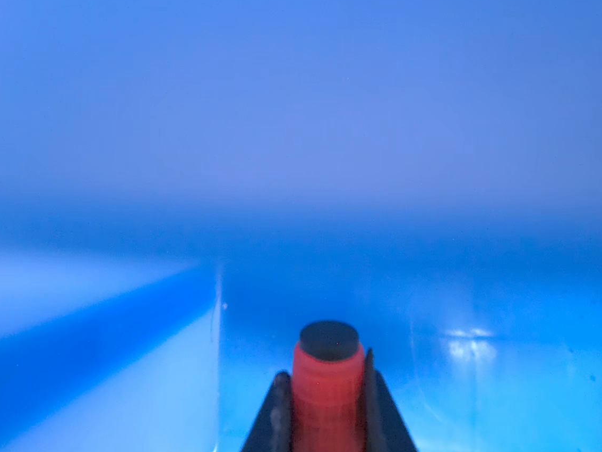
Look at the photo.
the screwdriver at (327, 399) separation from fingertips = 1.8 cm
